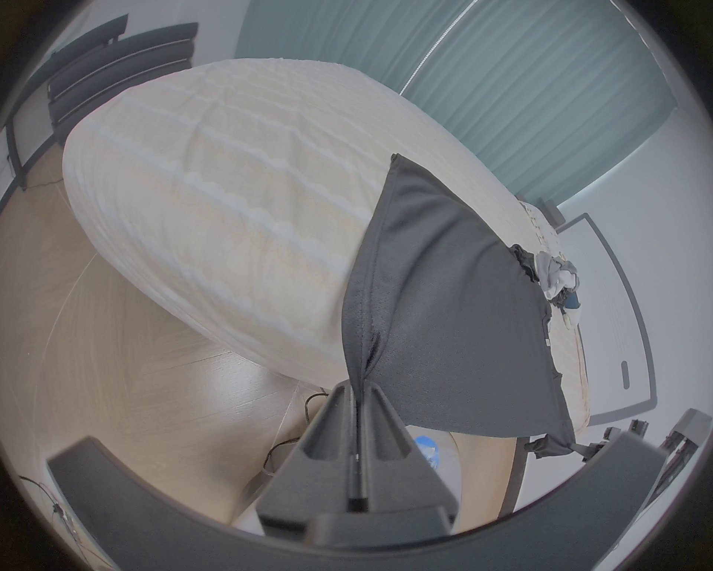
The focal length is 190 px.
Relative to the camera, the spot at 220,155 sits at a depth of 15.6 cm.
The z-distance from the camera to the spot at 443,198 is 27.8 cm.
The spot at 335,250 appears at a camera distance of 17.8 cm.
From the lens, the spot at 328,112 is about 29.7 cm away.
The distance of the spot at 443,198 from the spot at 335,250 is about 21.7 cm.
